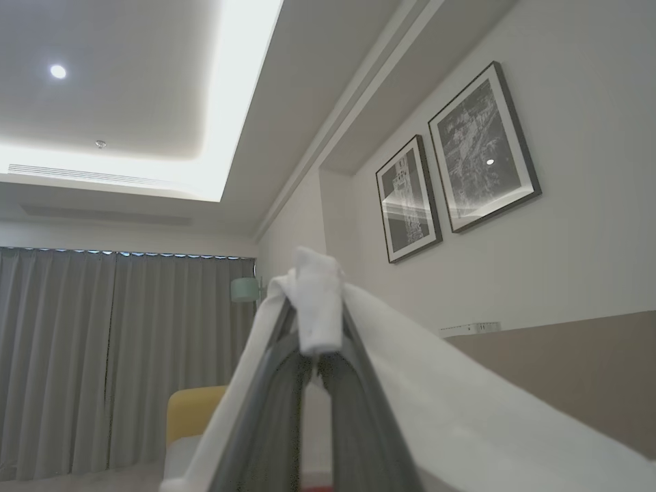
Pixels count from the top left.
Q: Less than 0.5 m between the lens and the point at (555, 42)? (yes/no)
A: No
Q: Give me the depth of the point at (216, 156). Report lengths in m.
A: 2.88 m
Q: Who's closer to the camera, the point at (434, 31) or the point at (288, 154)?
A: The point at (434, 31)
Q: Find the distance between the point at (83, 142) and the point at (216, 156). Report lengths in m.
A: 1.03 m
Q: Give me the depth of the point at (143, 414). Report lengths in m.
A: 3.04 m
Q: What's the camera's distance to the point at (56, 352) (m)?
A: 2.90 m
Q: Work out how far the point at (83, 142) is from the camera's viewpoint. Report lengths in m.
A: 2.55 m
